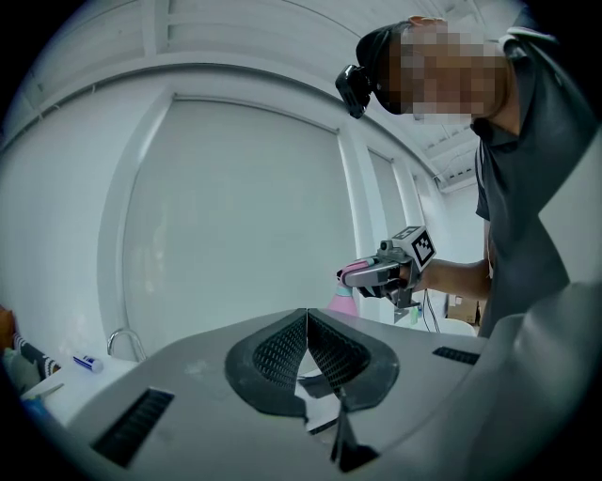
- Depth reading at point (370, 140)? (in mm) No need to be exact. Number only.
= 1358
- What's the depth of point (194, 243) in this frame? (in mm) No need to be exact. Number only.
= 630
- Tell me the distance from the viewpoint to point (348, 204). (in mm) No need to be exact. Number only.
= 1144
